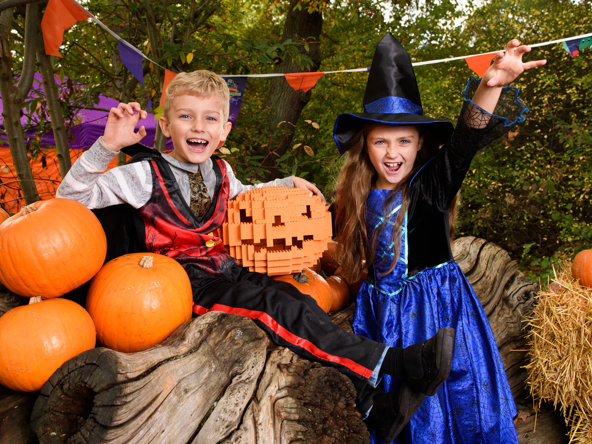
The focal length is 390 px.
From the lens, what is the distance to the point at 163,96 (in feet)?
12.3

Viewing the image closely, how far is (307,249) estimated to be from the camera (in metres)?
2.44

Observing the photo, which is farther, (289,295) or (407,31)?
(407,31)

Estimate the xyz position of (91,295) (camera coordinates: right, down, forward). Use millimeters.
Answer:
(-1014, 362, 1934)

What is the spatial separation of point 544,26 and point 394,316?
676 cm

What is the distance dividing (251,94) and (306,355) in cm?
721

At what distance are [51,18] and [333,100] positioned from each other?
6.23m

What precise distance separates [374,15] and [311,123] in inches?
116

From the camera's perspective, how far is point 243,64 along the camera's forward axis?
4480 mm

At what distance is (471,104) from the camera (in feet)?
6.72

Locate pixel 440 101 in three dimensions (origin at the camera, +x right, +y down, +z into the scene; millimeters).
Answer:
(2700, -2263, 7356)

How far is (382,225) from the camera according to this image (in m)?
2.61

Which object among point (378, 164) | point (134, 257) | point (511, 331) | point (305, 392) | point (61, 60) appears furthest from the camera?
point (61, 60)

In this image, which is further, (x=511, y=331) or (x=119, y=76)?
(x=119, y=76)

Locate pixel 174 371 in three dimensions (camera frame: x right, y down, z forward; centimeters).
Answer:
(-52, 64, 167)

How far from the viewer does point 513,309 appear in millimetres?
3209

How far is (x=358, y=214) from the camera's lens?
8.94 ft

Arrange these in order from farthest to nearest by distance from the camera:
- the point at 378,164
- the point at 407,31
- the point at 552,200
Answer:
the point at 407,31, the point at 552,200, the point at 378,164

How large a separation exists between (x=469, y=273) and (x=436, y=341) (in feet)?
6.64

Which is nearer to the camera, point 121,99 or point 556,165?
point 121,99

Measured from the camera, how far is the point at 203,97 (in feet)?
8.05

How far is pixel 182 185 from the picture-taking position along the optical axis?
2.54 meters

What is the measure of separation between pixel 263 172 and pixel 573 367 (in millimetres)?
3469
